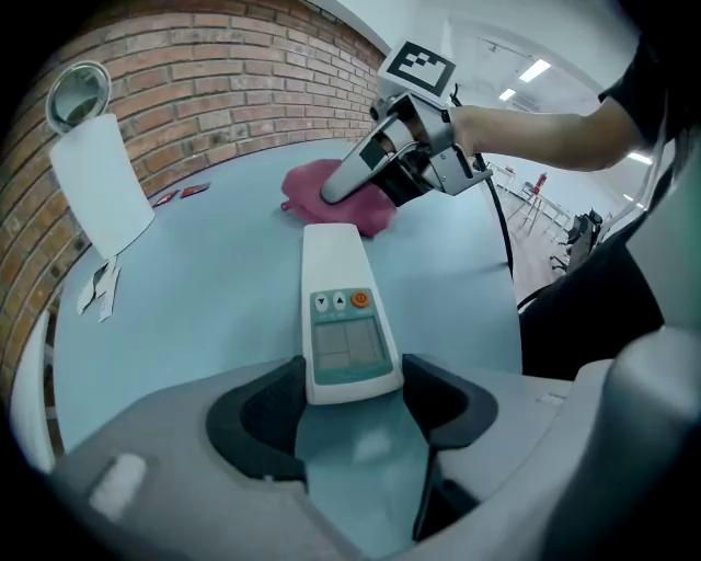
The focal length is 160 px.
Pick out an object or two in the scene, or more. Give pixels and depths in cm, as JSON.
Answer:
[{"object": "remote control", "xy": [341, 313], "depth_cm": 10.1}]

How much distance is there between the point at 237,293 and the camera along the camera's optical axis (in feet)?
0.410

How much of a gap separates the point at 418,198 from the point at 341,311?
0.896 feet

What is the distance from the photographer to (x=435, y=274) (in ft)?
0.525

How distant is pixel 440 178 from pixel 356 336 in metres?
0.164

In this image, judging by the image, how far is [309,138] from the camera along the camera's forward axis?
669 millimetres

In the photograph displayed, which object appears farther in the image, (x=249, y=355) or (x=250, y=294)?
(x=250, y=294)

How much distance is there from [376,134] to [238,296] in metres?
0.185

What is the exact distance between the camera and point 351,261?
121mm

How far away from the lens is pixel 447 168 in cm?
13.3

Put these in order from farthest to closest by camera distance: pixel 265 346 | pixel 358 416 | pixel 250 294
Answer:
pixel 250 294 → pixel 265 346 → pixel 358 416

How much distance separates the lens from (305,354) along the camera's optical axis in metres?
0.087

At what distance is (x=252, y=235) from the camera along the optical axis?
17.4 cm

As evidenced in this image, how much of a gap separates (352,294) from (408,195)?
0.523ft

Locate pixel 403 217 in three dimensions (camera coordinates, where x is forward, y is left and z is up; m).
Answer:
(0.226, -0.072, 0.082)

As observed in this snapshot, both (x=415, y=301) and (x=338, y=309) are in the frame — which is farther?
(x=415, y=301)

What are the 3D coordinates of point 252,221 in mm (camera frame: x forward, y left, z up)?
(191, 132, 69)

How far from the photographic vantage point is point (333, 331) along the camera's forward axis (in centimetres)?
9.6
